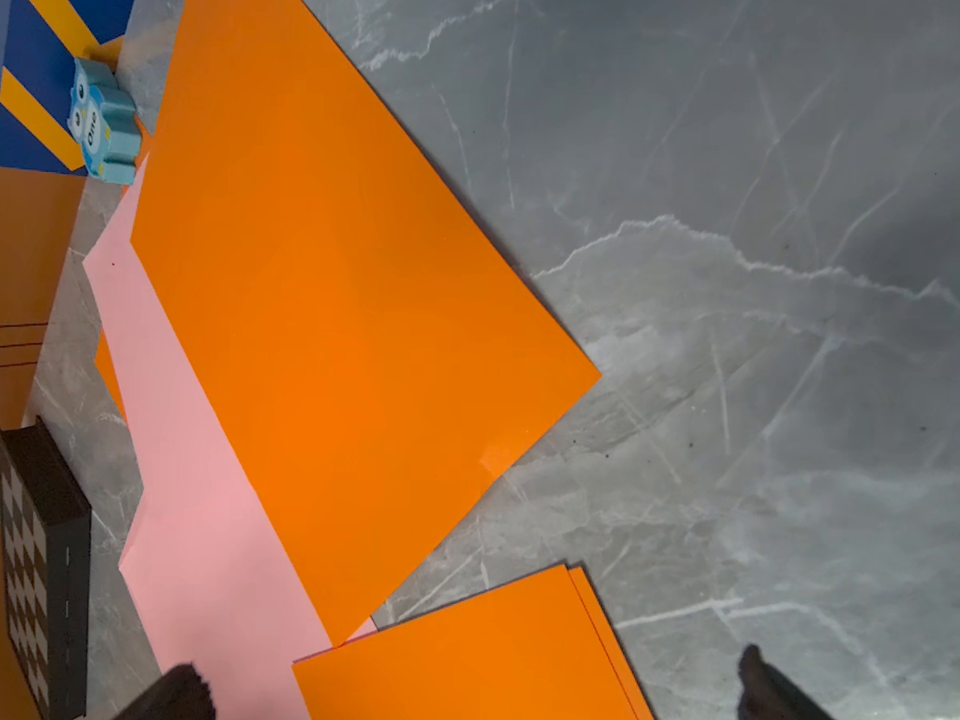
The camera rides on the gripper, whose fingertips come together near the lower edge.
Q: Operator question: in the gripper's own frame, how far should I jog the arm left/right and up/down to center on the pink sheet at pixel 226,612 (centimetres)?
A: 16.8 left and 20.5 down
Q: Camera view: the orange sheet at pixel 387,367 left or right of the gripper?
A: left
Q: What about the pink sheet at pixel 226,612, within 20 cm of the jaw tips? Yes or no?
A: no
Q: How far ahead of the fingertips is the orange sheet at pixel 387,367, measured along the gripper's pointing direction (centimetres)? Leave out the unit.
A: 14.9
